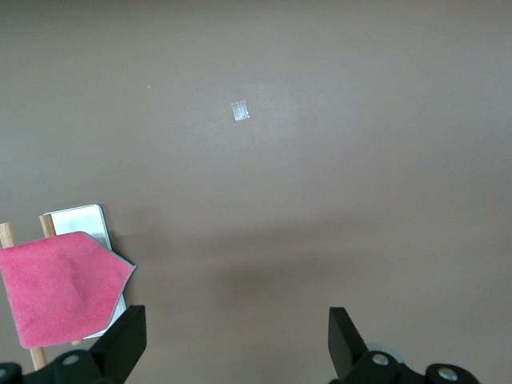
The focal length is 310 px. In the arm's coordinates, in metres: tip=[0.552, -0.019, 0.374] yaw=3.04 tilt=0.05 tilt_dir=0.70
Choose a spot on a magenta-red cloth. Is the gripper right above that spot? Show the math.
Magenta-red cloth: pixel (57, 288)
Spot straight below the gripper: (261, 203)
Error right in the picture ≈ -0.295 m
Error up in the picture ≈ -0.103 m
Picture right, in the arm's axes = (cos(yaw), sin(yaw)) = (cos(3.04), sin(3.04)) = (-0.995, 0.101)
Picture up, in the arm's axes = (-sin(yaw), cos(yaw)) = (-0.101, -0.995)
Move = error right × picture right + error up × picture up = -0.295 × (-0.995, 0.101) + (-0.103) × (-0.101, -0.995) = (0.304, 0.073) m
Goal = tip + move = (0.552, -0.019) + (0.304, 0.073) = (0.856, 0.054) m
Length of the move = √(0.304² + 0.073²) = 0.313 m
Lined up (within 0.02 m)? 0.313 ≥ 0.02, so no
